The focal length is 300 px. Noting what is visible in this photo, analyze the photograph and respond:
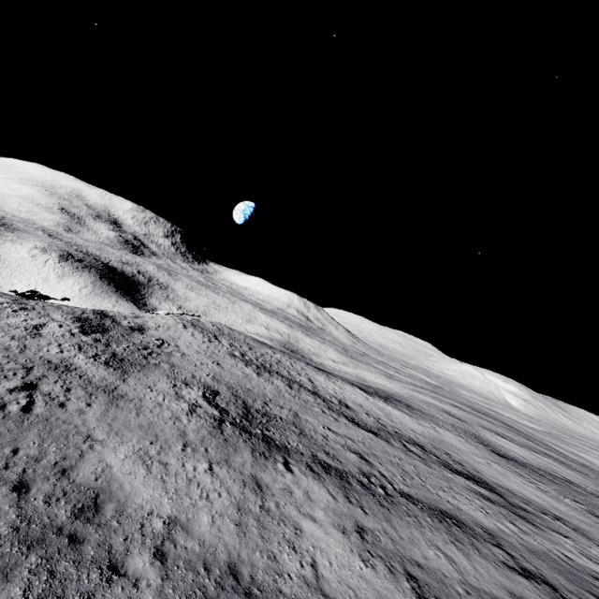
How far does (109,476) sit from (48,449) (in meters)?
2.24

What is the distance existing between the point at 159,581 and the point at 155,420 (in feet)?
27.4

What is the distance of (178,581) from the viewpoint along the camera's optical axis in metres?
7.05

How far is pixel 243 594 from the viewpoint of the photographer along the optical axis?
741 centimetres

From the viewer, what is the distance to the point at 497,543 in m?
15.0

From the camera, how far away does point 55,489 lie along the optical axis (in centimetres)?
834

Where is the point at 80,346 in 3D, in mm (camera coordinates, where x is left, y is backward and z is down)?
(14897, -20328, 3208)

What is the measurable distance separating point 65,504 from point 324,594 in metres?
7.44

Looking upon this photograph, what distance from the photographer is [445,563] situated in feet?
38.2

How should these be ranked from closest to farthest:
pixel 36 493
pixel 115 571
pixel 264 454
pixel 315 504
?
pixel 115 571 → pixel 36 493 → pixel 315 504 → pixel 264 454

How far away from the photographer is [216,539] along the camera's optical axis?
8.77m

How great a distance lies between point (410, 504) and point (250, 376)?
18056 millimetres

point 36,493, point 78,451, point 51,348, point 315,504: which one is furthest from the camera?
point 51,348

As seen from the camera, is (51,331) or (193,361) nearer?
(51,331)

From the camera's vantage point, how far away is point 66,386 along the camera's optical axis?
47.5 feet

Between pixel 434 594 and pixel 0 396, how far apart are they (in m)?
17.2

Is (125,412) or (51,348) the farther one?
(51,348)

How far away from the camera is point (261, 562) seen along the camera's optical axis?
28.3ft

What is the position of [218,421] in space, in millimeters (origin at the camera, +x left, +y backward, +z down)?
(4562, -16875, 6882)

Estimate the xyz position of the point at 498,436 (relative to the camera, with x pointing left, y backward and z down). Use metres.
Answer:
(-38.93, -58.62, 26.84)

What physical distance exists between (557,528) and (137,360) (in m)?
31.9

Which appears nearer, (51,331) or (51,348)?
(51,348)

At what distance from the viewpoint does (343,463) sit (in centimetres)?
1748
